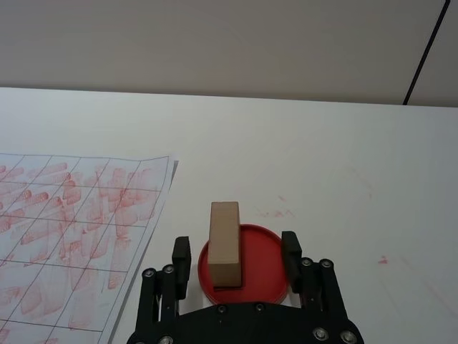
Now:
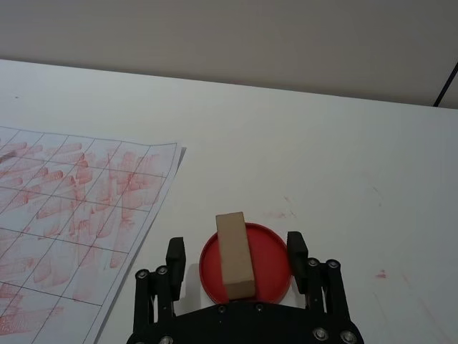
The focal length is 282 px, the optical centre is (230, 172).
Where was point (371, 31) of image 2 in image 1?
[347, 40]
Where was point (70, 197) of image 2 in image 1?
[58, 218]
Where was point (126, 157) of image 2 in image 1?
[116, 173]
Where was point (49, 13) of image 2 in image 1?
[26, 35]
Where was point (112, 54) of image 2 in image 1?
[93, 74]
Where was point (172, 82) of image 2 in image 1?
[156, 99]
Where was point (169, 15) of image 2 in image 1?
[152, 33]
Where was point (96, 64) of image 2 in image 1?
[76, 85]
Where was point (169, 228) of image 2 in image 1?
[169, 242]
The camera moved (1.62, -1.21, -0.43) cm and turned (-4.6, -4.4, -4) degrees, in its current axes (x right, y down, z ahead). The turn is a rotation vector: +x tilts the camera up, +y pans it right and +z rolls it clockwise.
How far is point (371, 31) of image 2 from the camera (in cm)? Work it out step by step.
Same point in image 1: (347, 40)
Lens distortion: small
Corrected for the turn = (347, 40) rotated by (4.6, 4.4, 4) degrees = (390, 16)
Disparity in x = 390 - 371 = 19 px
Pixels from centre = 390 - 230 = 160 px
Depth = (focal length * move right - pixels from centre * move ahead) / disparity = (282 * 1.62 - 160 * (-0.43)) / 19 = (456.84 - (-68.8)) / 19 = 525.64 / 19 = 27.7 cm
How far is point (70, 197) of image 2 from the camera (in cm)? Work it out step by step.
Same point in image 1: (58, 218)
Lens distortion: small
Corrected for the turn = (58, 218) rotated by (4.6, 4.4, 4) degrees = (86, 183)
Disparity in x = 86 - 70 = 16 px
Pixels from centre = 86 - 230 = -144 px
Depth = (focal length * move right - pixels from centre * move ahead) / disparity = (282 * 1.62 - (-144) * (-0.43)) / 16 = (456.84 - 61.92) / 16 = 394.92 / 16 = 24.7 cm
